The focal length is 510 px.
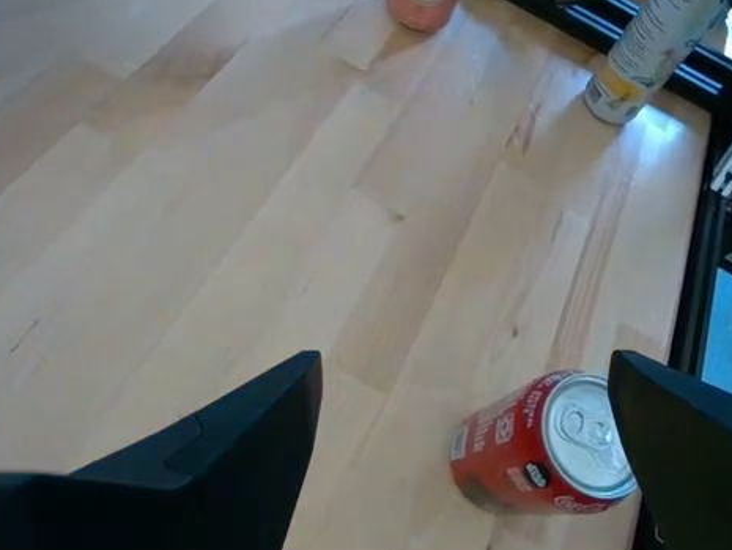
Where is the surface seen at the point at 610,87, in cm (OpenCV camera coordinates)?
(22.6, -17.4, 45.3)

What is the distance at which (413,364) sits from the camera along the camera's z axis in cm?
34.3

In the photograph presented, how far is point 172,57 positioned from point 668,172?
0.451 m

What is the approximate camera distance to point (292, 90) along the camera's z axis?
42.4cm

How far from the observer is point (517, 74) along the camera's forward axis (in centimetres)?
48.2

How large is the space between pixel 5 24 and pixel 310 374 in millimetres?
447

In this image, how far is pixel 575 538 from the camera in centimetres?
31.2

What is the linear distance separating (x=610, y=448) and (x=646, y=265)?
254 millimetres

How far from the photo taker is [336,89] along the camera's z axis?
433 mm

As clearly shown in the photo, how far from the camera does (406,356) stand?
1.130 ft

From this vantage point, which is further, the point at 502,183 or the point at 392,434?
the point at 502,183

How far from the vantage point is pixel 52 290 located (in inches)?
12.84

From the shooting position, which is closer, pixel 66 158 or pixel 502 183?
pixel 66 158

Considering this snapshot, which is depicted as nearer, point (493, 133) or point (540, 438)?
point (540, 438)

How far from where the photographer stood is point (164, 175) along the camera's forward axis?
0.372 metres

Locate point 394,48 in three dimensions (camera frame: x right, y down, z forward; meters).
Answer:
(0.027, -0.207, 0.466)

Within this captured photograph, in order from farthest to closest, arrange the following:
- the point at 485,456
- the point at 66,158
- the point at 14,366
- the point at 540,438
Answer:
1. the point at 66,158
2. the point at 14,366
3. the point at 485,456
4. the point at 540,438

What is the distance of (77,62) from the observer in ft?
1.312

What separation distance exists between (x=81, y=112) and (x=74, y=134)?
0.065ft

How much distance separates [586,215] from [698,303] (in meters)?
0.119

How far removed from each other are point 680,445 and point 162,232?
0.338m

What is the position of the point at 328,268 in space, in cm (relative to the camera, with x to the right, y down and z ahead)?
(-2.5, -0.4, 36.2)

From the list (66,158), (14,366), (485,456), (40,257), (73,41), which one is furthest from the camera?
(73,41)
